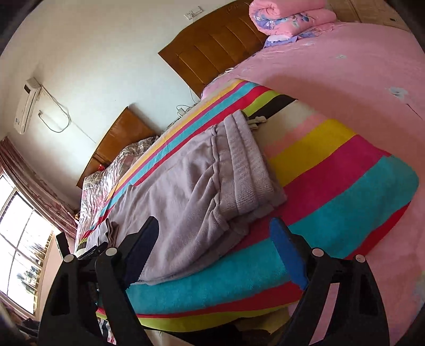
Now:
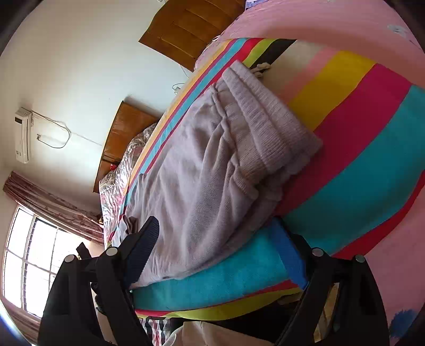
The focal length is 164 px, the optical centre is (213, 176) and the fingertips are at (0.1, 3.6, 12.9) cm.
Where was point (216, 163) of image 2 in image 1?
[202, 197]
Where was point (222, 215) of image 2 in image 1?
[199, 237]
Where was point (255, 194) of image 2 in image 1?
[226, 227]
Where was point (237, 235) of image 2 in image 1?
[207, 256]
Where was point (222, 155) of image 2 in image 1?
[208, 193]
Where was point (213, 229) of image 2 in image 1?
[190, 246]
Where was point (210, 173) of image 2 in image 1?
[196, 204]
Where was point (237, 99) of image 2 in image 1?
[230, 147]
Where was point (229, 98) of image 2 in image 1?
[224, 144]
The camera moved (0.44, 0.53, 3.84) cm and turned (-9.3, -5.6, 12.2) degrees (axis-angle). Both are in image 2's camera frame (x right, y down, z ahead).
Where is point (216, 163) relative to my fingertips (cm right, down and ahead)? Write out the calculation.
In image 1: (202, 197)
Lens distortion: small
With the camera's turn undone = (202, 197) rotated by (9.3, 5.6, -12.2) degrees = (220, 171)
Disparity in y = 171 - 163 = 8 px, too small to triangulate
Depth by eye ≈ 13.3 cm
Right of the camera = (x - centre x) · depth / focal length = (216 - 213) · 13.3 / 164 = 0.2 cm
Down from the camera = (y - centre y) · depth / focal length = (163 - 176) · 13.3 / 164 = -1.1 cm
From the fingertips = (right, down, depth) - fingertips = (0.2, -1.1, 13.3) - (0.1, 3.6, 12.9) = (0.1, -4.7, 0.4) cm
If I closed now, would that point be between the fingertips? no
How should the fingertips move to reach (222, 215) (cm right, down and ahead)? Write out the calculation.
In image 1: (199, 237)
Lens distortion: small
With the camera's turn undone = (199, 237) rotated by (9.3, 5.6, -12.2) degrees = (225, 208)
Disparity in y = 208 - 215 = -7 px, too small to triangulate
Depth by eye ≈ 11.8 cm
Right of the camera = (x - centre x) · depth / focal length = (222 - 213) · 11.8 / 164 = 0.6 cm
Down from the camera = (y - centre y) · depth / focal length = (215 - 176) · 11.8 / 164 = 2.8 cm
From the fingertips = (right, down, depth) - fingertips = (0.6, 2.8, 11.8) - (0.1, 3.6, 12.9) = (0.5, -0.8, -1.1) cm
If I closed now, would that point be between the fingertips? maybe
